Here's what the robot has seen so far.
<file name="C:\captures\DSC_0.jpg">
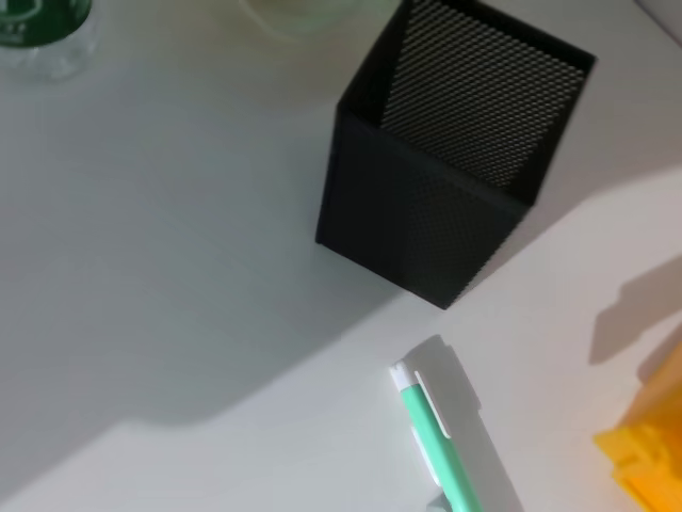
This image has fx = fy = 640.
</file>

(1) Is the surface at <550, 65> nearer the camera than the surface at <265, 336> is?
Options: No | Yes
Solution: Yes
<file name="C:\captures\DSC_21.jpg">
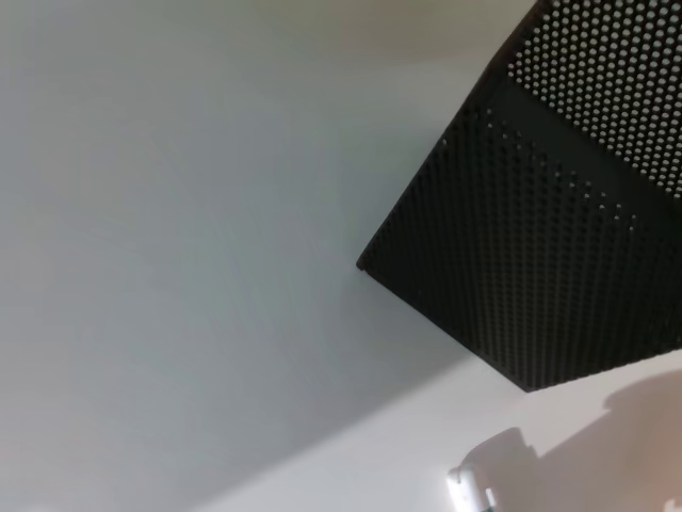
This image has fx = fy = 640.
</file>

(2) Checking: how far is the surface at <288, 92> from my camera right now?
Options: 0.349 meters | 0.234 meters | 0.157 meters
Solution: 0.234 meters
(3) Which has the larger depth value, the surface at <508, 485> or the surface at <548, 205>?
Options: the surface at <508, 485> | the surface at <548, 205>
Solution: the surface at <508, 485>
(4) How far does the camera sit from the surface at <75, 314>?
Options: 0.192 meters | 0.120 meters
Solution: 0.192 meters
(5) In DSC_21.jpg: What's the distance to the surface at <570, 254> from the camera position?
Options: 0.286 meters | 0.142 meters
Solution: 0.142 meters
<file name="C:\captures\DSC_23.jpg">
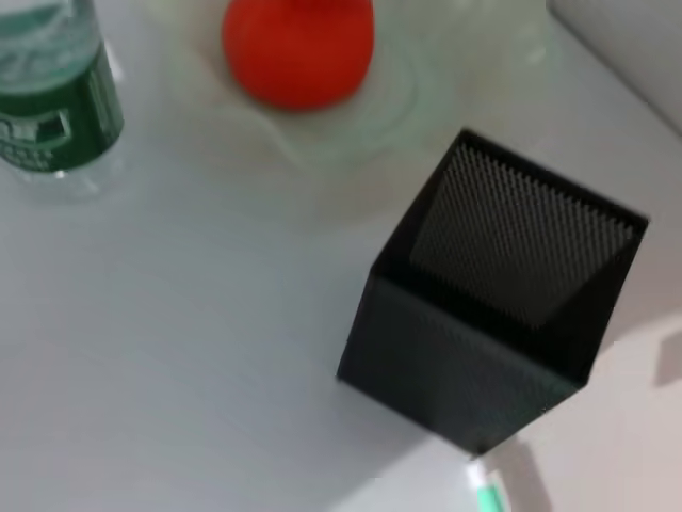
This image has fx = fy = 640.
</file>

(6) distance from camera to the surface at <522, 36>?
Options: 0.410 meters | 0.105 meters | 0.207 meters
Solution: 0.410 meters
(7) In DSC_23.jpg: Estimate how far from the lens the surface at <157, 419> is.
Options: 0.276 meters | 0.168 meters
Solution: 0.276 meters
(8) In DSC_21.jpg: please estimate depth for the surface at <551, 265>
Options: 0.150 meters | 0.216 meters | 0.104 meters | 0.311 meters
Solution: 0.150 meters
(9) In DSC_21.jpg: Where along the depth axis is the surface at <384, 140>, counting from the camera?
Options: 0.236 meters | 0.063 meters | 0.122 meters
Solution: 0.236 meters
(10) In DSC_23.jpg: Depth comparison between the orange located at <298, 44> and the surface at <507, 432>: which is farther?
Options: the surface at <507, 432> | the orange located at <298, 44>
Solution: the orange located at <298, 44>
